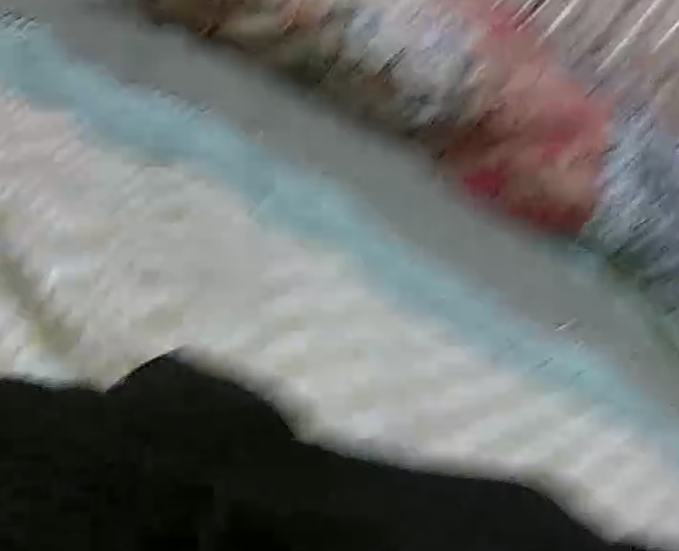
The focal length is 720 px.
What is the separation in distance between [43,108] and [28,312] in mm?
190

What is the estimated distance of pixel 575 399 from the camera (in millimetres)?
531

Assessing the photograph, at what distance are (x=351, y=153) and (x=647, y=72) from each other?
3.786 feet

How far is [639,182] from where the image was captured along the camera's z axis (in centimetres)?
88.8

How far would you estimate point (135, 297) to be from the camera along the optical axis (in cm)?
28.5

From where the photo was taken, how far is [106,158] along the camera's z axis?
0.375 meters

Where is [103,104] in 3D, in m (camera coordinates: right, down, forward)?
(-0.144, -0.112, 0.427)

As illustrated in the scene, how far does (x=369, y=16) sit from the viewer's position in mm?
659

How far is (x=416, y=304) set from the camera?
47.6 cm

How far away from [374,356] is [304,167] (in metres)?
0.195

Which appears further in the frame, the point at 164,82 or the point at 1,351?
the point at 164,82

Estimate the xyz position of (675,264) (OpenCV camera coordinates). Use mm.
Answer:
(471, -31, 928)

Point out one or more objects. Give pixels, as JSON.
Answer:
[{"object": "black pants", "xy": [72, 476]}]

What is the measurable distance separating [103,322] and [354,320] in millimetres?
176

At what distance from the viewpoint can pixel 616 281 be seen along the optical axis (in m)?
0.908

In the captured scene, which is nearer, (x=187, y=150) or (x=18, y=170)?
(x=18, y=170)

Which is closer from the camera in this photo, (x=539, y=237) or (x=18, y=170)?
(x=18, y=170)

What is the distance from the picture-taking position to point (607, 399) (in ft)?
1.866
